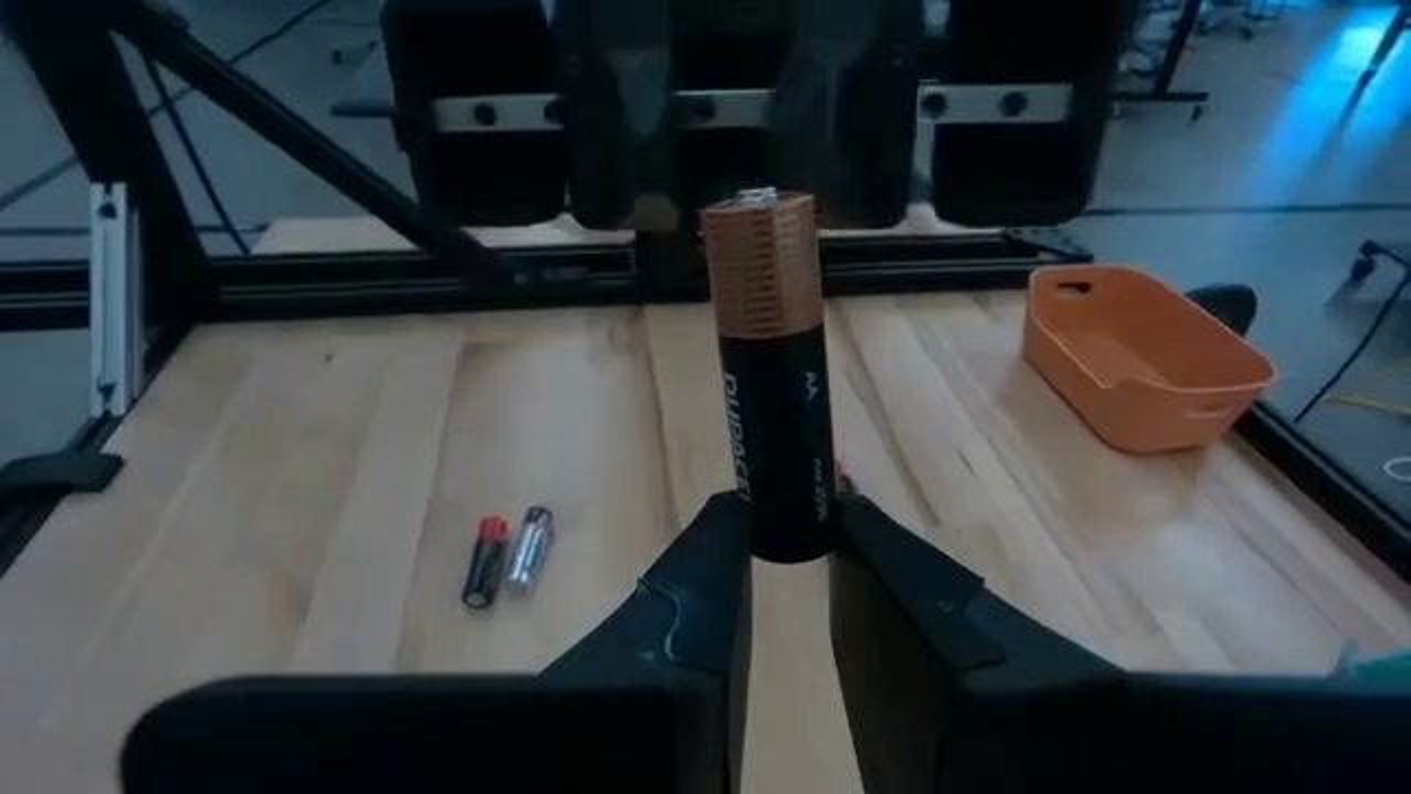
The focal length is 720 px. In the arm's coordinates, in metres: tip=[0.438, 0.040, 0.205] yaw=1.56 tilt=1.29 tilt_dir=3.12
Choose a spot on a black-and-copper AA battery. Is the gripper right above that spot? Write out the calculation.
Black-and-copper AA battery: at (761, 376)
Spot straight below the gripper: (779, 523)
Offset right in the image ≈ -0.004 m
Offset up in the image ≈ -0.001 m
Image right, in the arm's axes = (cos(yaw), sin(yaw)) = (cos(1.56), sin(1.56)) = (0.011, 1.000)
Image up, in the arm's axes = (-sin(yaw), cos(yaw)) = (-1.000, 0.011)
Move = offset right × image right + offset up × image up = -0.004 × (0.011, 1.000) + (-0.001) × (-1.000, 0.011) = (0.001, -0.004) m
Target = tip + move = (0.438, 0.040) + (0.001, -0.004) = (0.439, 0.036) m
Distance to move = √(0.001² + (-0.004)²) = 0.004 m
Lined up (within 0.02 m)? 0.004 < 0.02, so yes
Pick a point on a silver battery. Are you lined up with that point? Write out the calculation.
Silver battery: at (525, 548)
Spot straight below the gripper: (779, 523)
Offset right in the image ≈ -0.099 m
Offset up in the image ≈ 0.168 m (as if seen from straight overhead; perspective puts the point's pixel below the landing spot)
Image right, in the arm's axes = (cos(yaw), sin(yaw)) = (cos(1.56), sin(1.56)) = (0.011, 1.000)
Image up, in the arm's axes = (-sin(yaw), cos(yaw)) = (-1.000, 0.011)
Move = offset right × image right + offset up × image up = -0.099 × (0.011, 1.000) + 0.168 × (-1.000, 0.011) = (-0.169, -0.097) m
Target = tip + move = (0.438, 0.040) + (-0.169, -0.097) = (0.269, -0.057) m
Distance to move = √((-0.169)² + (-0.097)²) = 0.195 m
Lined up (within 0.02 m)? 0.195 ≥ 0.02, so no
